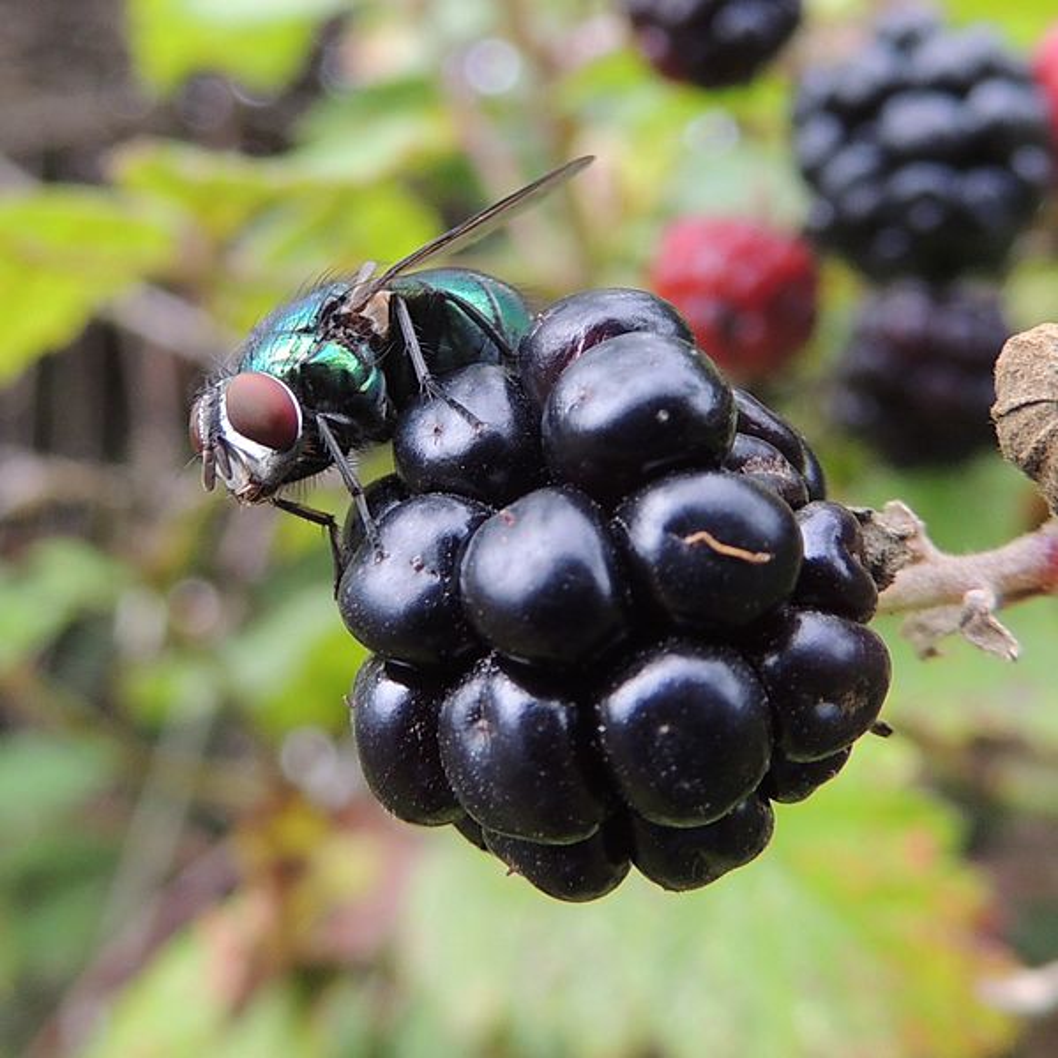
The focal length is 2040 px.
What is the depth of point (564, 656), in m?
0.05
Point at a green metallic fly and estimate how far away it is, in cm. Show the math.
Position in the image: (354, 362)
Edge pixels: (205, 476), (587, 161)
Size in the image = sqrt((587 - 205)^2 + (476 - 161)^2) = 495 px
Actual size ≈ 1.5 cm
Distance from the camera = focal length * actual size / size in the image = 2040 * 1.5 / 495 = 6.2 cm
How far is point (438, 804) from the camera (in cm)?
5.7
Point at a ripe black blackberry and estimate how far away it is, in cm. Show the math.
Position in the image: (610, 613)
Edge pixels: (583, 295), (626, 873)
Size in the image = sqrt((626 - 583)^2 + (873 - 295)^2) = 580 px
Actual size ≈ 1.6 cm
Distance from the camera = focal length * actual size / size in the image = 2040 * 1.6 / 580 = 5.6 cm
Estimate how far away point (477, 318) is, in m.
0.06
